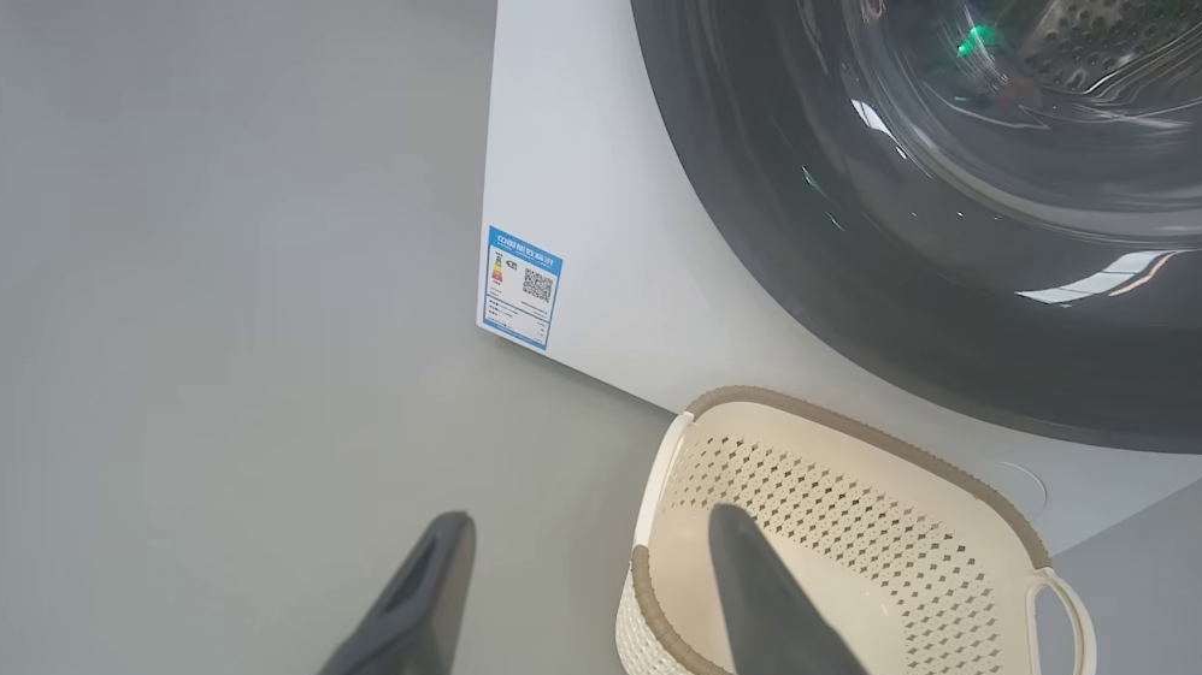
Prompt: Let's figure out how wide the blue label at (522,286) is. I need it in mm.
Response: 64 mm

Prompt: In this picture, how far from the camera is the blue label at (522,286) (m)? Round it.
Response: 0.49 m

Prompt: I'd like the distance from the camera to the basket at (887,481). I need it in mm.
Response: 439 mm

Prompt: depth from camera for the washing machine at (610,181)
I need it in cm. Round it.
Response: 39 cm

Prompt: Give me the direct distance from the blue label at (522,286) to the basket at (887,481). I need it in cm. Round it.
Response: 32 cm

